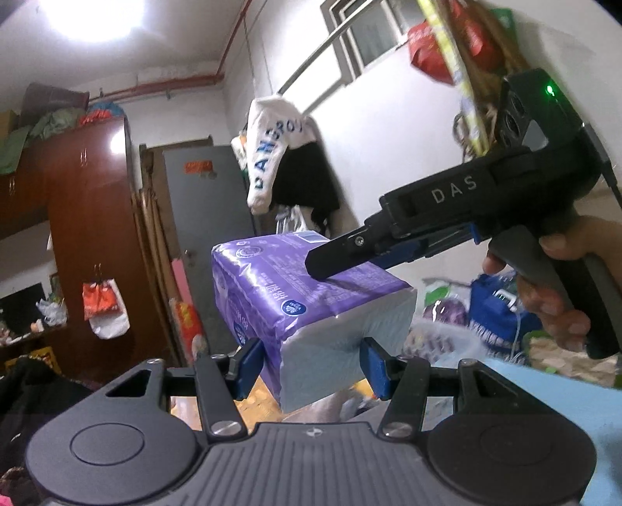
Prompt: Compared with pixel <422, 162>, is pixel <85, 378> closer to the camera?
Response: No.

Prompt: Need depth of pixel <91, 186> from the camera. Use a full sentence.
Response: The z-distance from the camera to pixel <91, 186> is 67.6in.

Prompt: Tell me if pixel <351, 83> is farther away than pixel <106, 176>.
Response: No.

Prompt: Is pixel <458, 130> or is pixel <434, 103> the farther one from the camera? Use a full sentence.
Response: Between pixel <434, 103> and pixel <458, 130>, the one that lies farther from the camera is pixel <434, 103>.

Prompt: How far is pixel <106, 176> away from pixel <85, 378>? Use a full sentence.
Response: Taking depth into account, pixel <106, 176> and pixel <85, 378> are 64.9in apart.

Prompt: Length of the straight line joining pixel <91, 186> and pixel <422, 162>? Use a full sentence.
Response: The direct distance between pixel <91, 186> and pixel <422, 162> works out to 90.2in.

